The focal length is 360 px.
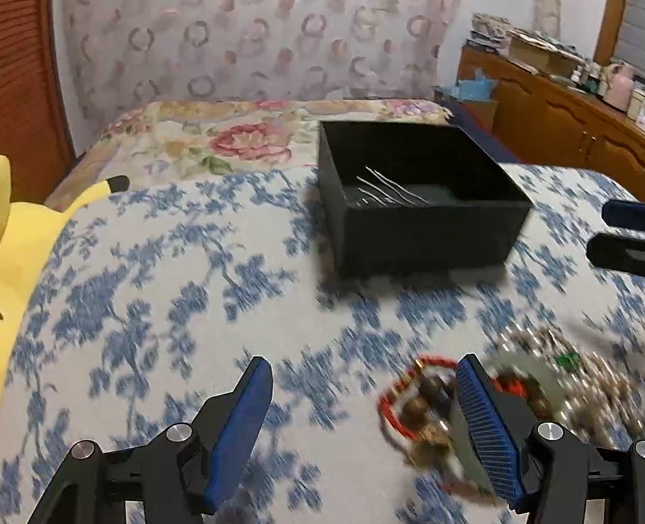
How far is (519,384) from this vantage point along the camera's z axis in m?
0.145

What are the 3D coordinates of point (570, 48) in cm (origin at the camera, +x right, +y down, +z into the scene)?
(137.1, -126.7, 138.4)

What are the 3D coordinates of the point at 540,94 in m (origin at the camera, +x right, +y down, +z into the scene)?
(1.037, -0.843, 1.352)

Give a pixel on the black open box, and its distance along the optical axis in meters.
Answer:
[424, 220], 0.197 meters

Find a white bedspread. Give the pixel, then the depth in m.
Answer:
[182, 284], 0.220 m

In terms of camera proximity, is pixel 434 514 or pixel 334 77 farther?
pixel 334 77

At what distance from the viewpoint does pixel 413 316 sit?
205mm

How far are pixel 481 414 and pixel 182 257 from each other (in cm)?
21.5

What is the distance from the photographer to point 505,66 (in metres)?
1.541

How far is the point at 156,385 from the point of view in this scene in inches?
6.56

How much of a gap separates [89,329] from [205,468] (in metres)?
0.172

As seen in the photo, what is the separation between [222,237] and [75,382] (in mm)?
146

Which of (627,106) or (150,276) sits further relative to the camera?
(627,106)

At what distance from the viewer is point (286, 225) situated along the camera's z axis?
26.6 cm

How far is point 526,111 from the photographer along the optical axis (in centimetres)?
147.5

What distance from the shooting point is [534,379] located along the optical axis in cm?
14.7

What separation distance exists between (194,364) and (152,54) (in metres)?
2.035

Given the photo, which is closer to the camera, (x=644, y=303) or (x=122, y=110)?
(x=644, y=303)

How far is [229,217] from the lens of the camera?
0.894 ft
